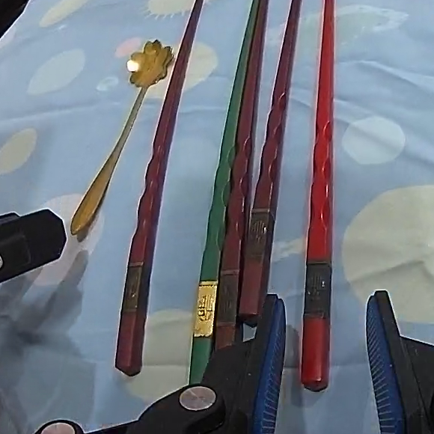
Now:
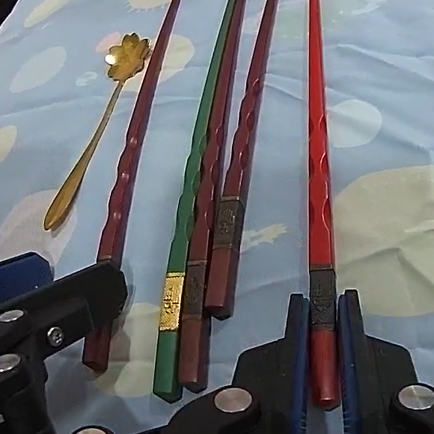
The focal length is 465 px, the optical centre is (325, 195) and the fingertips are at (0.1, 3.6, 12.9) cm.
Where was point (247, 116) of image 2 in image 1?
[274, 129]
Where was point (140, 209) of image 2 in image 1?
[169, 218]
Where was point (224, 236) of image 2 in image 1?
[255, 247]
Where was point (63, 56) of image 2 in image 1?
[82, 60]
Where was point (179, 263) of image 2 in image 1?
[212, 272]
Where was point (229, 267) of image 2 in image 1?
[261, 277]
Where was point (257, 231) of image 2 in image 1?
[287, 243]
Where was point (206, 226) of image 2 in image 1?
[237, 236]
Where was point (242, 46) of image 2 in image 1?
[266, 57]
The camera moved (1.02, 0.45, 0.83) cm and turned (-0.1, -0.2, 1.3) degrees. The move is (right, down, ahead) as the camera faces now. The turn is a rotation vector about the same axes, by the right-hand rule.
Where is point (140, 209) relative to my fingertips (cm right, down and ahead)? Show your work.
Same point in image 1: (169, 218)
Lens distortion: too large to triangulate
Estimated depth ≈ 16.7 cm
Right of the camera ≈ -7.0 cm
Down from the camera ≈ 0.5 cm
Offset = (right, down, depth) − fingertips = (-7.0, 0.5, 16.7) − (0.1, 3.6, 12.9) = (-7.1, -3.1, 3.8) cm
Between the fingers? no
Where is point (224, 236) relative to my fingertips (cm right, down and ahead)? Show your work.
Same point in image 1: (255, 247)
Lens distortion: small
Without the rotation = (255, 247) rotated by (0.1, 0.2, -1.3) degrees = (258, 248)
Shift in x = 258 − 224 = 34 px
Pixels from centre = 258 − 325 = -67 px
Depth = (focal length × move right − pixels from centre × move ahead) / shift = (465 × 1.02 − (-67) × 0.83) / 34 = (474.3 − (-55.61)) / 34 = 529.91 / 34 = 15.6 cm
Right of the camera = (x − centre x) × depth / focal length = (224 − 325) × 15.6 / 465 = -3.4 cm
Down from the camera = (y − centre y) × depth / focal length = (236 − 195) × 15.6 / 465 = 1.4 cm
Offset = (right, down, depth) − fingertips = (-3.4, 1.4, 15.6) − (0.1, 3.6, 12.9) = (-3.5, -2.2, 2.7) cm
Between the fingers? no
